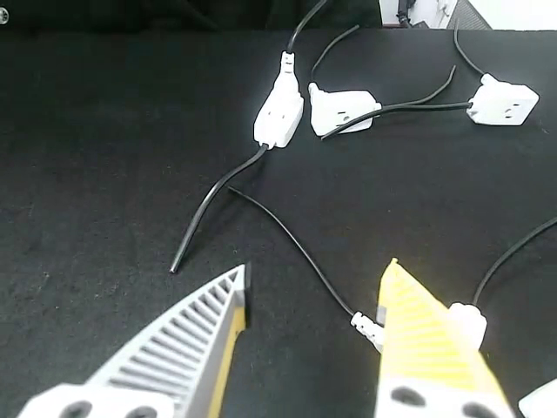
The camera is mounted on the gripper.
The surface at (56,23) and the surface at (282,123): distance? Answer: About 27.0 cm
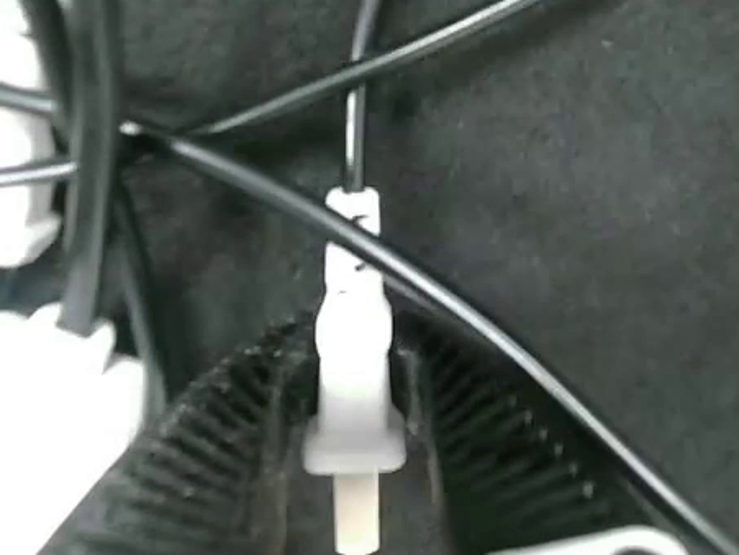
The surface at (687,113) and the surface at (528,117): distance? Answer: About 2.5 cm
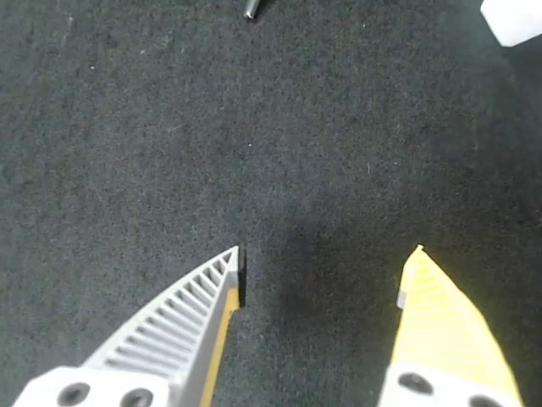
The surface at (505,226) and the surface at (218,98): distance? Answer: About 11.8 cm
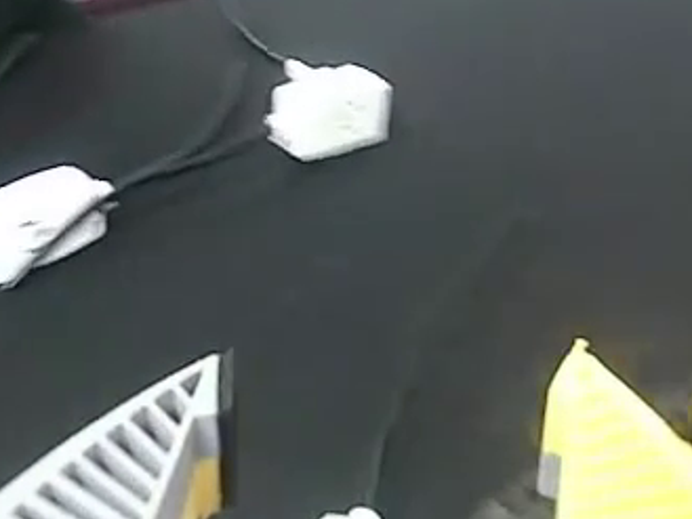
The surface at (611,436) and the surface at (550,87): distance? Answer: About 36.1 cm
